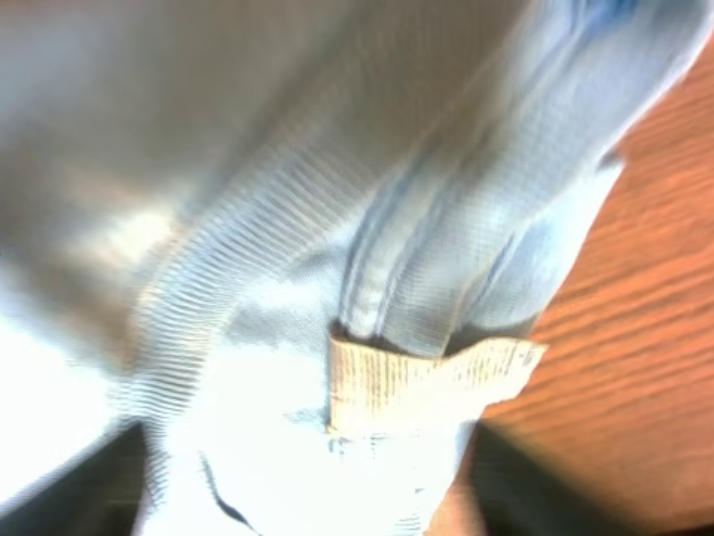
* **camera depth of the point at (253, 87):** 9 centimeters
